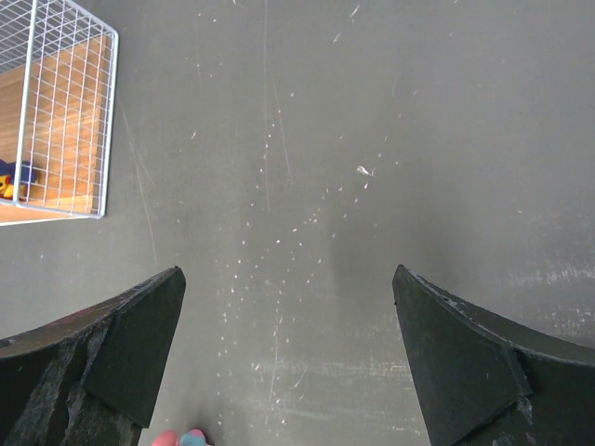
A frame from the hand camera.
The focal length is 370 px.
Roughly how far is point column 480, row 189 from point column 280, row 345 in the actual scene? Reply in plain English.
Straight line: 0.171 m.

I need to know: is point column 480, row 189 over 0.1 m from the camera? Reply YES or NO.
YES

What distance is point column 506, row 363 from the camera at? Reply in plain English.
The camera is 0.072 m from point column 506, row 363.

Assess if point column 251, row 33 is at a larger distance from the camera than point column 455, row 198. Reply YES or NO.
YES

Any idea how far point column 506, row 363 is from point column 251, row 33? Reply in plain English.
Straight line: 0.313 m.

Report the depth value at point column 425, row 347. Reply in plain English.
About 0.116 m from the camera.

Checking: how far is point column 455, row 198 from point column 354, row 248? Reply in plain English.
approx 0.071 m

